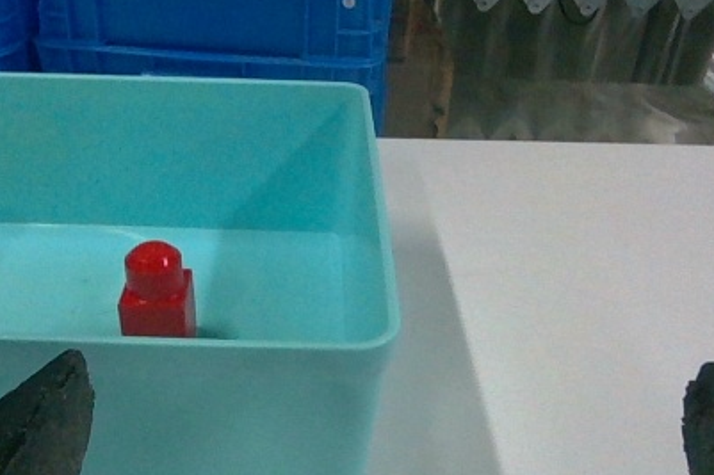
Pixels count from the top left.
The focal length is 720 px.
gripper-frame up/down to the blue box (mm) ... 103 down
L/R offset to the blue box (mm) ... 23 to the left
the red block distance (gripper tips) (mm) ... 230
